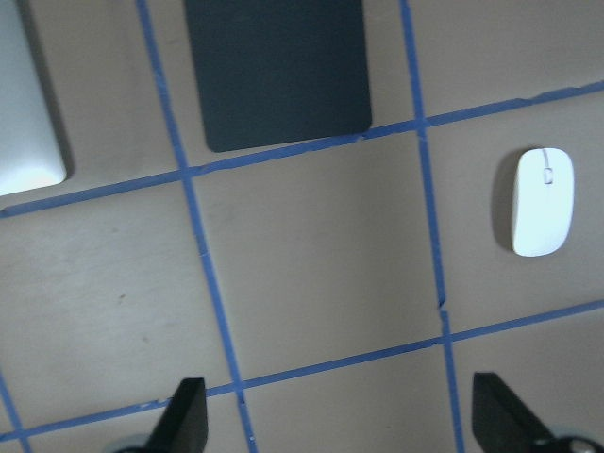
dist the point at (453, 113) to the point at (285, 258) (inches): 8.9
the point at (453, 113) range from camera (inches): 17.2
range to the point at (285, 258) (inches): 18.0
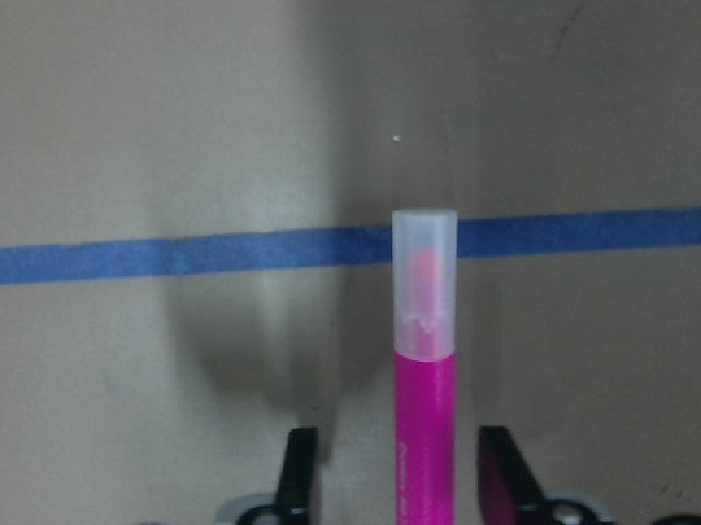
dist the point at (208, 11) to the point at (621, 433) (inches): 6.5
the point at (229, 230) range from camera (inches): 6.6
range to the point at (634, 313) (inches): 6.7
